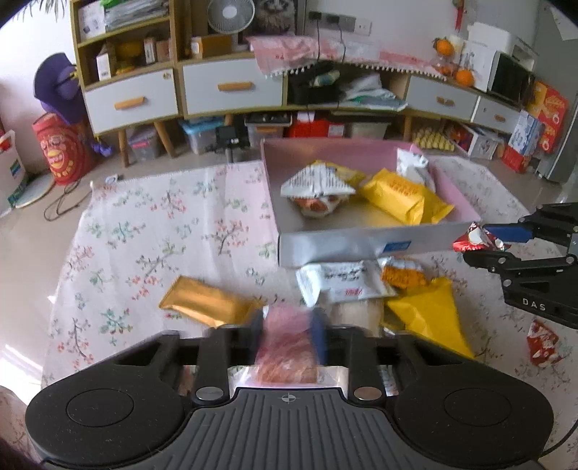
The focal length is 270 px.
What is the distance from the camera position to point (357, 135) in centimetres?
112.3

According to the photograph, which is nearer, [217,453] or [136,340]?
[217,453]

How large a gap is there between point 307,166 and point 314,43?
0.77 meters

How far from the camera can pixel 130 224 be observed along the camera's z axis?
0.30 meters

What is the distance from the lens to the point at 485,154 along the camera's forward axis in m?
1.23

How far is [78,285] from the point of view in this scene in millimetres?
237

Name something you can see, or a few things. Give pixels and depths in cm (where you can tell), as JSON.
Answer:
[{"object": "yellow bag", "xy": [430, 315], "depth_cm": 19.2}, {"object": "brown pastry", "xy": [285, 347]}, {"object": "white pack", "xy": [343, 282], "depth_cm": 22.3}, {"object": "floral cloth", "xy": [145, 231], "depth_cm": 29.7}, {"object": "gold packet", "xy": [206, 300], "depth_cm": 23.1}, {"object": "red packet", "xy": [542, 344]}]

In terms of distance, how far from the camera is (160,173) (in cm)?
94.1

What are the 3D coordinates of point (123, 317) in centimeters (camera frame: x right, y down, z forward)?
(-16.3, 6.7, 22.1)

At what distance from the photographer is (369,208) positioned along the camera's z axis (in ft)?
1.10

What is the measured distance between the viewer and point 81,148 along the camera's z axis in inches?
33.97

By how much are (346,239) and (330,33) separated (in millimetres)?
1178

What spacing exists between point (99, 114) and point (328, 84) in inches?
34.38

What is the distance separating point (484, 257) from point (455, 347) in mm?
80

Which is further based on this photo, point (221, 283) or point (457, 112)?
point (457, 112)

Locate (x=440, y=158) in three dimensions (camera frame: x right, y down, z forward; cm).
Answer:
(31.0, -18.7, 46.8)

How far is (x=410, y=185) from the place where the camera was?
0.974ft

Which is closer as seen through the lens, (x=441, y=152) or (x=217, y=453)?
(x=217, y=453)
